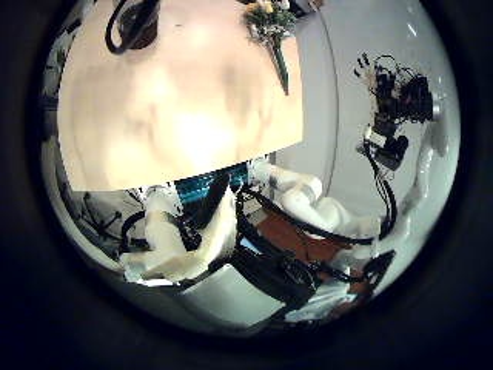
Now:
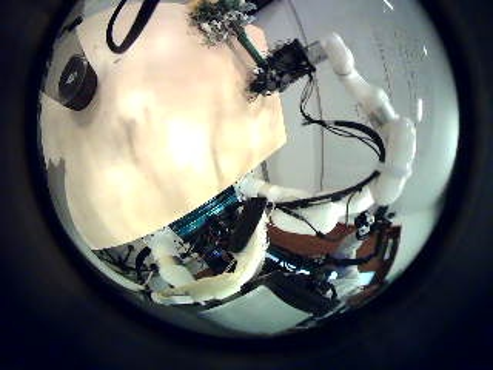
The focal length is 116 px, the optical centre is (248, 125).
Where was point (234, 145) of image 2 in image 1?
[259, 125]
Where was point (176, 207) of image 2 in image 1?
[193, 163]
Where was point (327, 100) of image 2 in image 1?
[345, 113]
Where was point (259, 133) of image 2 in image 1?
[281, 123]
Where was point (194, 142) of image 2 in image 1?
[228, 108]
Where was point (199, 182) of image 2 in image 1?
[222, 146]
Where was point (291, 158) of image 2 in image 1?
[302, 166]
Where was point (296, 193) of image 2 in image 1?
[308, 177]
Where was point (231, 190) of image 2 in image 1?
[245, 169]
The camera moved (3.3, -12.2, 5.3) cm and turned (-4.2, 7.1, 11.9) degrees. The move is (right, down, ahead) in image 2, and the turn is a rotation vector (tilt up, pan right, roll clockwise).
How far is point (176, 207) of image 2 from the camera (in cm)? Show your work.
Match in image 1: (193, 163)
Lens distortion: too large to triangulate
Depth by eye ≈ 27.9 cm
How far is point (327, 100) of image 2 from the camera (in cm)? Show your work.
Match in image 1: (345, 113)
Lens distortion: too large to triangulate
Depth by eye ≈ 86.4 cm
